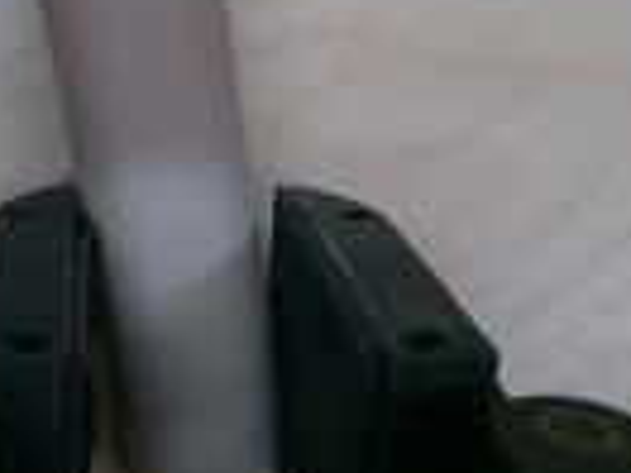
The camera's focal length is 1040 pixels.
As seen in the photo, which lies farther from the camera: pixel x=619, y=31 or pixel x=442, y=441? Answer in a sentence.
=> Pixel x=619, y=31 is the farther one.
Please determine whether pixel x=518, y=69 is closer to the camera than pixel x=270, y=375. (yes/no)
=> no
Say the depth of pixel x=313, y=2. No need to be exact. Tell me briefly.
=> 114 mm from the camera.
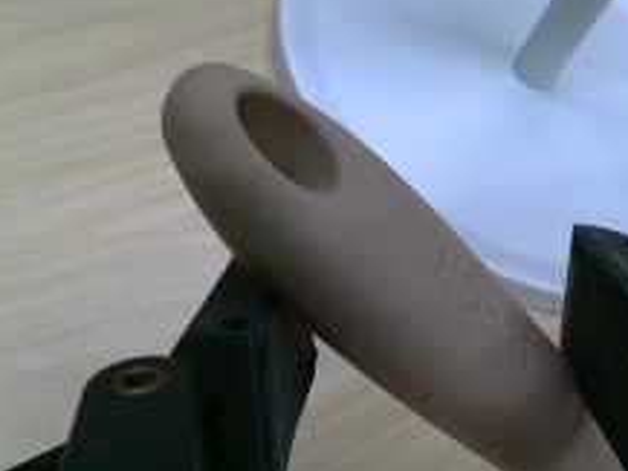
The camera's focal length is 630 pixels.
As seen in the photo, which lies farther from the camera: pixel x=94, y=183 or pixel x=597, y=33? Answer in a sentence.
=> Pixel x=597, y=33 is the farther one.
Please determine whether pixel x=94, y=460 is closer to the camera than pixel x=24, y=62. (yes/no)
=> yes
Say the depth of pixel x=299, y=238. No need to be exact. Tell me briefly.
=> 82 mm from the camera.
